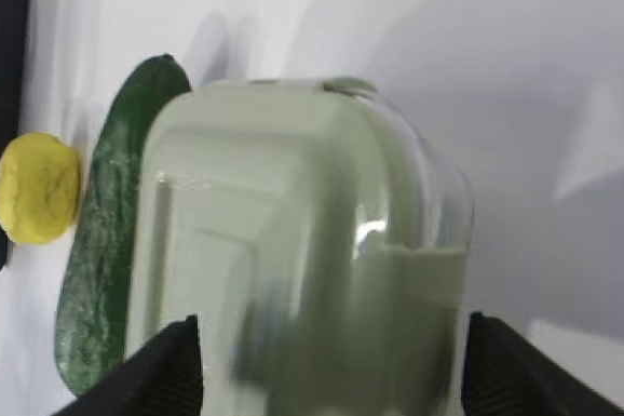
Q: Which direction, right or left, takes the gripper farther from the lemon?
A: right
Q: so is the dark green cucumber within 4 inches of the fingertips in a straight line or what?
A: nope
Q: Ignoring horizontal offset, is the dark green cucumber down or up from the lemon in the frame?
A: down
